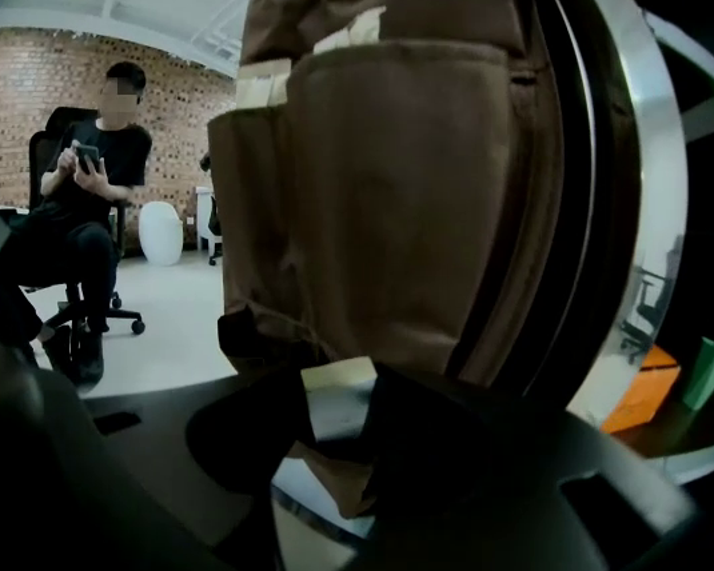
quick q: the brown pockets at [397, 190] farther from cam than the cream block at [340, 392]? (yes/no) No.
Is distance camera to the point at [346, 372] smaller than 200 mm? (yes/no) Yes.
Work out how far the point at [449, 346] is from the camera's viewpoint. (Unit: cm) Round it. 9
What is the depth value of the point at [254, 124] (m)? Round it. 0.10
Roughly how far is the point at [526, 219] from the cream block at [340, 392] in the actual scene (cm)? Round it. 11
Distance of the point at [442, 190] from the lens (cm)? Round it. 6
